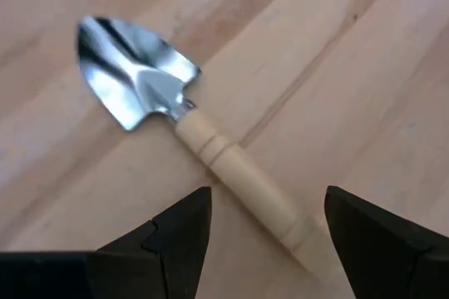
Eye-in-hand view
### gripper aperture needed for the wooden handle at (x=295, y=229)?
Best guess: 1.6 cm.

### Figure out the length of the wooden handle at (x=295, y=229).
Estimated 9.1 cm.

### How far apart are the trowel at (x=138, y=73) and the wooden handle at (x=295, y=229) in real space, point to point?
Straight line: 10.3 cm.

